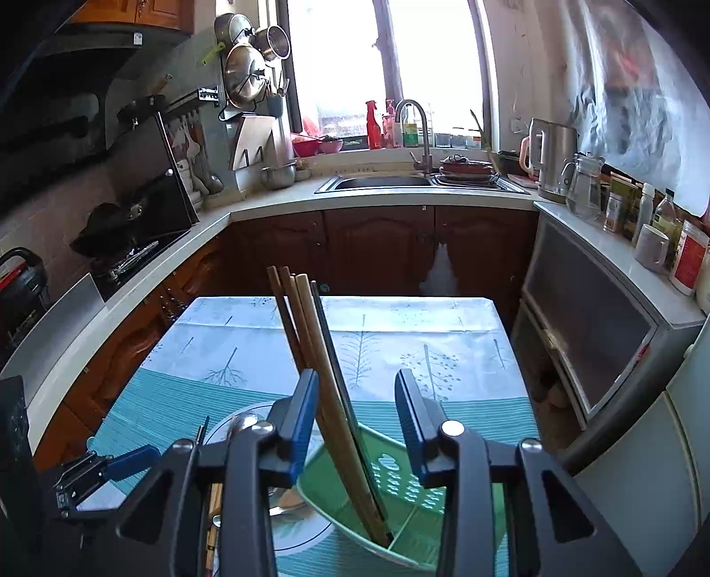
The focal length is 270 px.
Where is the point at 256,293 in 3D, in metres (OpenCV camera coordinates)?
(-0.404, -0.053, 1.052)

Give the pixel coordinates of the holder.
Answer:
(400,488)

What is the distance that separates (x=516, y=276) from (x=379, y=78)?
4.007ft

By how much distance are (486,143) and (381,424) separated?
1.45 meters

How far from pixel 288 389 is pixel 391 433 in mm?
155

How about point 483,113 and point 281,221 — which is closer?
point 281,221

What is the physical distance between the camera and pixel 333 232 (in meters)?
0.89

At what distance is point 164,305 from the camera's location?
0.60 m

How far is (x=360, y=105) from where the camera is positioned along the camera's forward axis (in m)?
1.18

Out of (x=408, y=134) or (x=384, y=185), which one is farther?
(x=408, y=134)

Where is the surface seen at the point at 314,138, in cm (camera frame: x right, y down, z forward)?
(-21.5, -88.2, 121.8)

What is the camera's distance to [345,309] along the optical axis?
0.50 metres

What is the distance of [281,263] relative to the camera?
3.182 ft

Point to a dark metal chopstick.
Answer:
(334,355)

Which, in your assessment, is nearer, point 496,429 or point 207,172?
point 496,429

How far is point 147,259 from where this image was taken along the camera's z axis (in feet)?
2.04

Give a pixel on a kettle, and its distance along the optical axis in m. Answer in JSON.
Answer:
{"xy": [555, 160], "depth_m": 0.661}

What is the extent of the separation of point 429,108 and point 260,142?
891 millimetres

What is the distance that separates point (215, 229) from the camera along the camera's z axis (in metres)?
0.80

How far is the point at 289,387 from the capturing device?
365 millimetres

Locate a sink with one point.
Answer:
[377,182]
